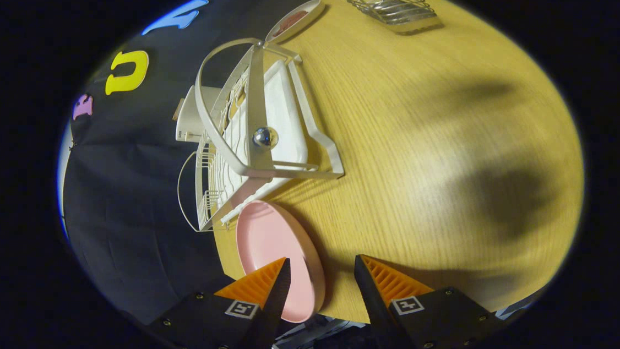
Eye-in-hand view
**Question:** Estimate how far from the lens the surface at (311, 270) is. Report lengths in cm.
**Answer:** 14.0 cm.

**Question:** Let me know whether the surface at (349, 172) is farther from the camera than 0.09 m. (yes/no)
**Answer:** yes

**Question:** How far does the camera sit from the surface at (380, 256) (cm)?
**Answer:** About 11.9 cm from the camera.

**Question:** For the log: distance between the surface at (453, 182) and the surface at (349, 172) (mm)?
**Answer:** Straight line: 88 mm.

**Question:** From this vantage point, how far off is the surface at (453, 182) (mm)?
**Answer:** Around 88 mm.

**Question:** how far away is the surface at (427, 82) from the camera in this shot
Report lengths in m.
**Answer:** Approximately 0.103 m.

